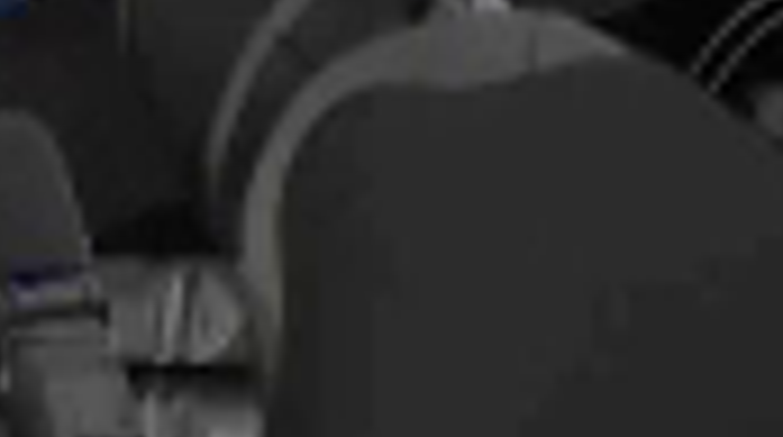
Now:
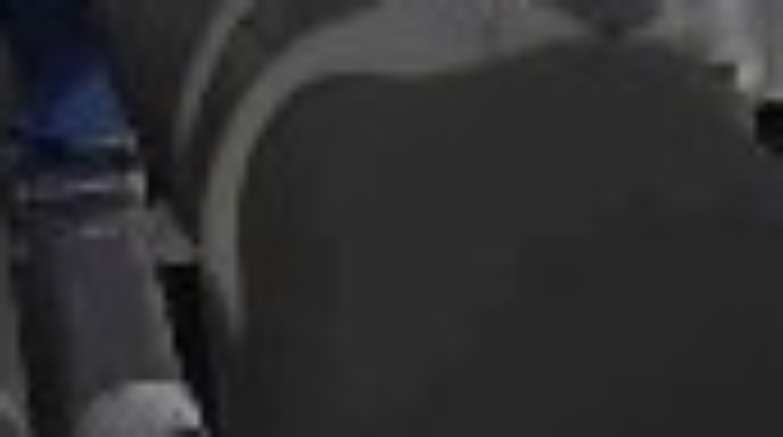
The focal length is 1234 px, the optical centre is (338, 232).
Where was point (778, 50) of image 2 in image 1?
hidden
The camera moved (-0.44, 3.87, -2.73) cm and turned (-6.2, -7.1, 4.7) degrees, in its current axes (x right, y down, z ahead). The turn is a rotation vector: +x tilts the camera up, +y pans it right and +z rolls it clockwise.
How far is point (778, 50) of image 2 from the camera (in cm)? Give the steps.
Same point in image 1: hidden, so can't triangulate
Estimated depth ~ 41.3 cm
